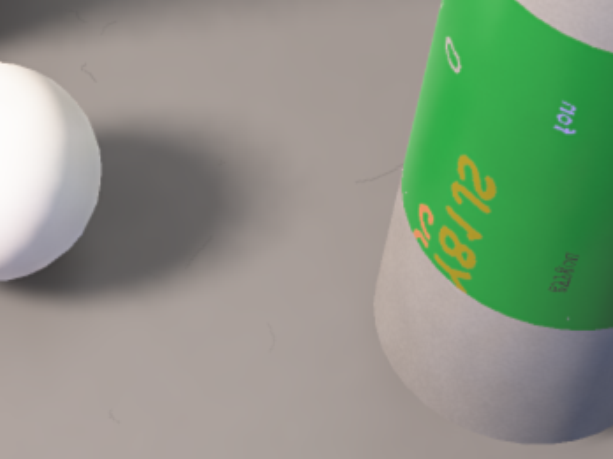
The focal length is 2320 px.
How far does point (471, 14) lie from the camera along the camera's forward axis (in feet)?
1.25

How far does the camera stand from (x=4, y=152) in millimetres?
433

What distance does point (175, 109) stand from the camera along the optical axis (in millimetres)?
495

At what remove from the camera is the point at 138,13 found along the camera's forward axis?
511 mm

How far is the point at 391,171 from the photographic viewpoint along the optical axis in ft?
1.61

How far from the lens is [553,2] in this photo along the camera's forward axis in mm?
361

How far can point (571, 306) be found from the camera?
1.368 feet

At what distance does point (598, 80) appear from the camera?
14.52 inches
